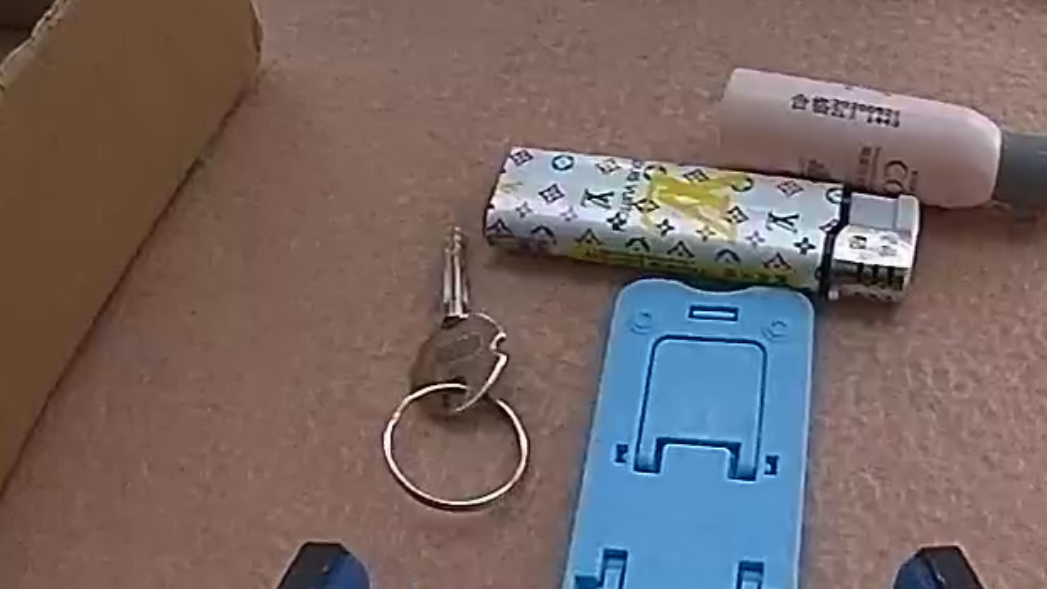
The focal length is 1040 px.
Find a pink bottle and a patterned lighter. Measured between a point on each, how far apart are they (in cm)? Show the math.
Pink bottle: pixel (892, 137), depth ≈ 19.0 cm
Patterned lighter: pixel (690, 216), depth ≈ 19.2 cm
Gap across the image ≈ 4.1 cm
Depth gap = 19.2 - 19.0 = 0.2 cm
Total distance = √(gap across the image² + depth gap²) = √(4.1² + 0.2²) = 4.1 cm
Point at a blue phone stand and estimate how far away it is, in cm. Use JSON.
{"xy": [690, 490], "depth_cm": 16.7}
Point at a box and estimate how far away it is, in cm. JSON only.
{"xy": [0, 271], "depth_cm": 16.5}
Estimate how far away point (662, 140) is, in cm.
21.7
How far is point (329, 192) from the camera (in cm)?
21.7
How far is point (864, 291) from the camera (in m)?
0.186
